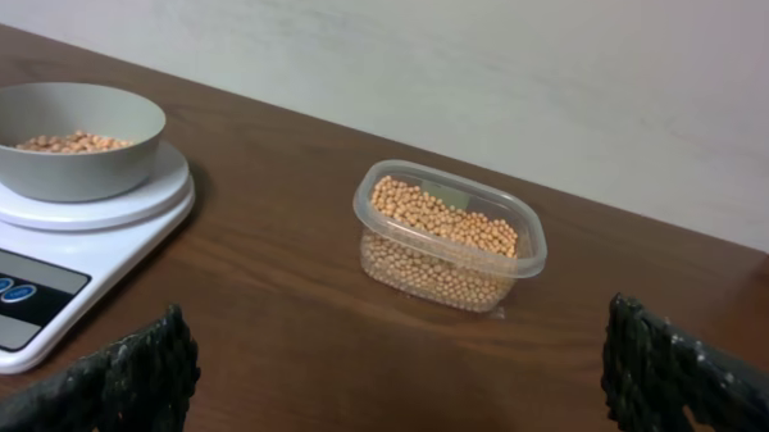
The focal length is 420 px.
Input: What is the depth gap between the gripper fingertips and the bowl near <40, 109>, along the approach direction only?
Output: I'd say 0.247 meters.
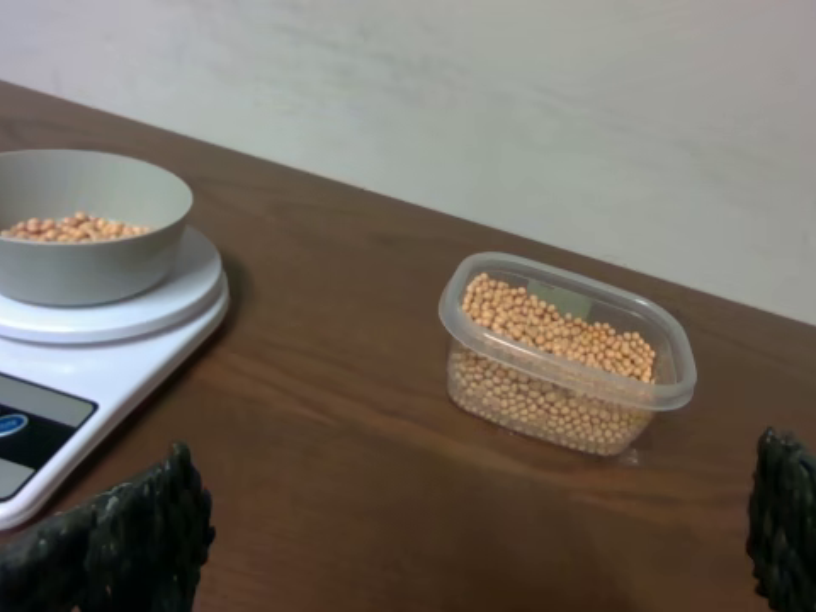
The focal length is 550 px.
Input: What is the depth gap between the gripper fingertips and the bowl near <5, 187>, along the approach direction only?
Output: I'd say 0.240 meters.
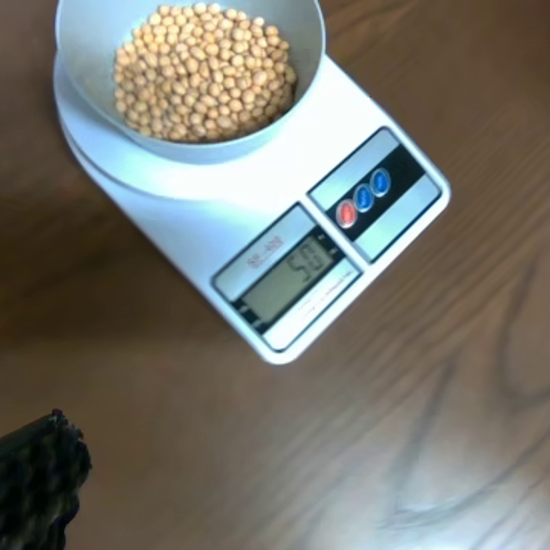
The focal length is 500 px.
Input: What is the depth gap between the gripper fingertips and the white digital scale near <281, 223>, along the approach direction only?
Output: I'd say 0.188 meters.
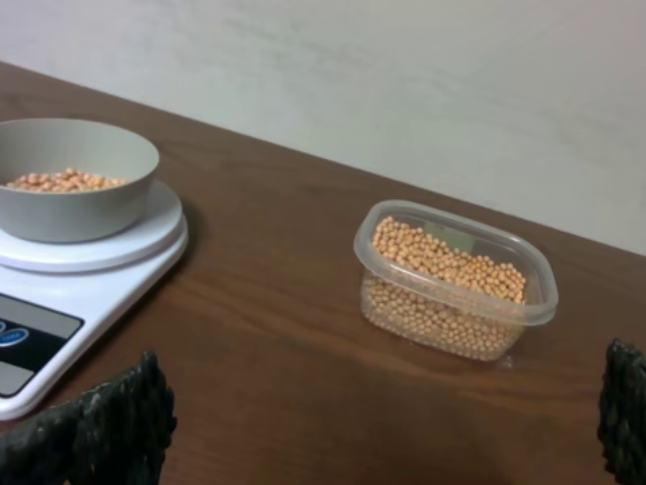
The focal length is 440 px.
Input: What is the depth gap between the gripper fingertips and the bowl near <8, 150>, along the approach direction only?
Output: I'd say 0.239 meters.
